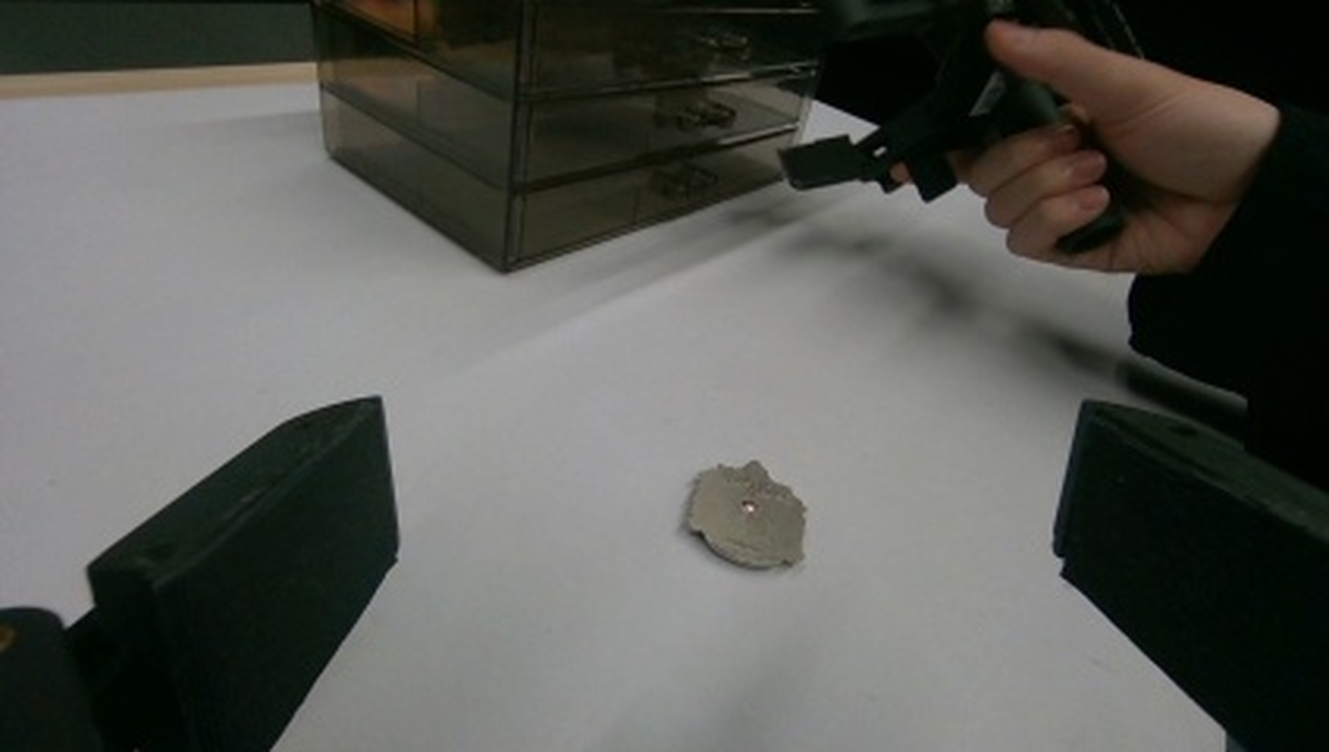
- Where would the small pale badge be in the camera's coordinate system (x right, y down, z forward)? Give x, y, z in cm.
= 2.4, 4.0, 20.0
